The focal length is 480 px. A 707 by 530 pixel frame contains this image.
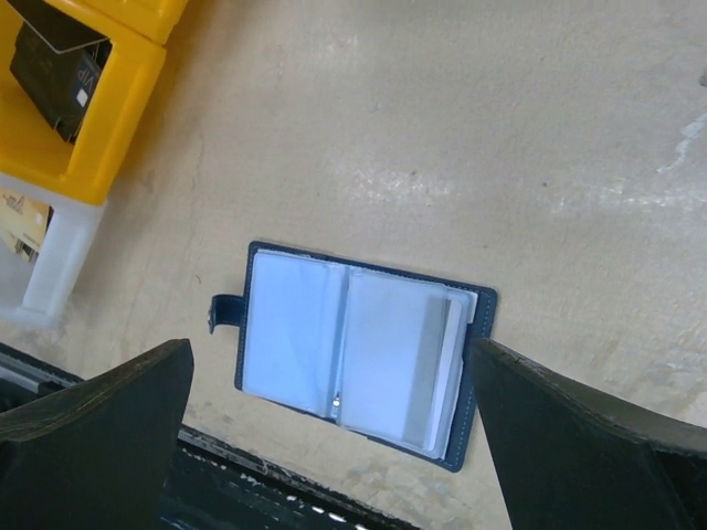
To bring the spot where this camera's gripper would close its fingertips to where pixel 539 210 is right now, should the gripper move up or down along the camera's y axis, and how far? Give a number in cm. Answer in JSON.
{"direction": "up", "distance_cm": 5.5}

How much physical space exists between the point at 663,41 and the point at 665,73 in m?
0.01

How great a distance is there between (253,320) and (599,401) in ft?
0.79

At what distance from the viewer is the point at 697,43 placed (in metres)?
0.21

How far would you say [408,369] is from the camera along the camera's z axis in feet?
0.88

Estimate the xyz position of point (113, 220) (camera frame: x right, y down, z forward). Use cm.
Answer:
(-19.3, -3.6, 37.6)

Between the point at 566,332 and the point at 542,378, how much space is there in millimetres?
148

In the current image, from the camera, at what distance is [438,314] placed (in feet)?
0.85

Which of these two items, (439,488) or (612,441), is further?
(439,488)

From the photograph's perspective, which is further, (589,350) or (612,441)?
(589,350)

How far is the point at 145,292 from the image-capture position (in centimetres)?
36.6

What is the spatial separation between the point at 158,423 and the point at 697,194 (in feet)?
0.77

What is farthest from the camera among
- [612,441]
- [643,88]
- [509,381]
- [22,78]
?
[22,78]

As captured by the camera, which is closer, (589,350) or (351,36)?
(589,350)

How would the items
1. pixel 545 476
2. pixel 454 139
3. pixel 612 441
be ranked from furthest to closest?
pixel 454 139, pixel 545 476, pixel 612 441

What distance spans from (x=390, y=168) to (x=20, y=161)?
0.792 ft

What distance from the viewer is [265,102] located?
0.31 metres

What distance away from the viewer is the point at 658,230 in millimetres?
222

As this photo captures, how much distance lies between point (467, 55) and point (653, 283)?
144 mm

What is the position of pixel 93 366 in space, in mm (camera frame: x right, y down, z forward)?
(-225, 87, 401)

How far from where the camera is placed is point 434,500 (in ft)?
0.91

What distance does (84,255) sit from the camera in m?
0.35

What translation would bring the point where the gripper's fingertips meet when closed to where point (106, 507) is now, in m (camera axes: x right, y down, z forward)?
(-0.041, 0.019, -0.057)

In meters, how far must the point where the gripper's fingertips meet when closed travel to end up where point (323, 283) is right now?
0.14

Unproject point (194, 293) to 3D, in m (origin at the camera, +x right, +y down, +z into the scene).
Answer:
(-0.116, 0.021, 0.344)

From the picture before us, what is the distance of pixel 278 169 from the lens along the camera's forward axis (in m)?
0.31

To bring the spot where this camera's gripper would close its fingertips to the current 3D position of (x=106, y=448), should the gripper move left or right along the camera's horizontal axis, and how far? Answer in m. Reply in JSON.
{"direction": "left", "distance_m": 0.040}
